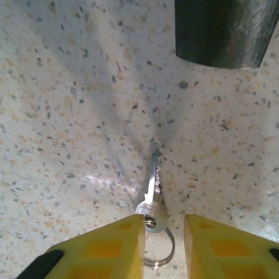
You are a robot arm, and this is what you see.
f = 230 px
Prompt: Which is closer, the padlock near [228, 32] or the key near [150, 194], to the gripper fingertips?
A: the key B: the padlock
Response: A

